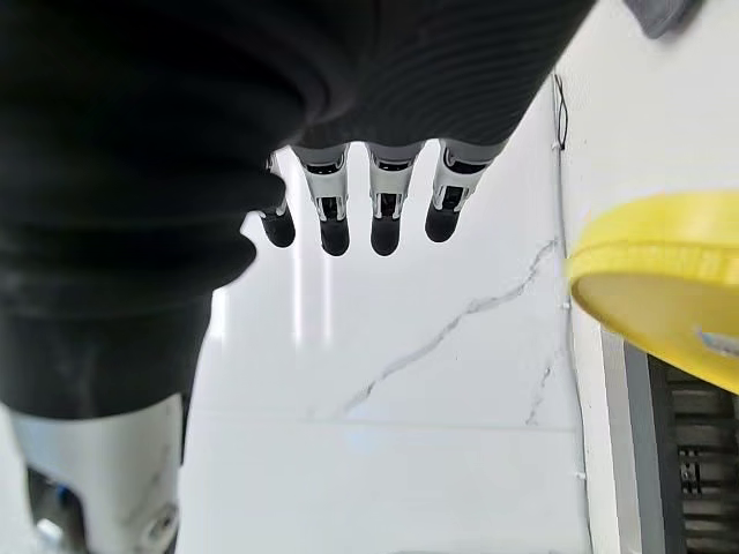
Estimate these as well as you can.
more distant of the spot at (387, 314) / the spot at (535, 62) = the spot at (387, 314)
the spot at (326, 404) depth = 53 cm
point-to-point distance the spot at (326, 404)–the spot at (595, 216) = 41 cm
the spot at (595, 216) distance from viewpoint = 41 cm
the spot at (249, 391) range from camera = 55 cm
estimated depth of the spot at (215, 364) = 56 cm
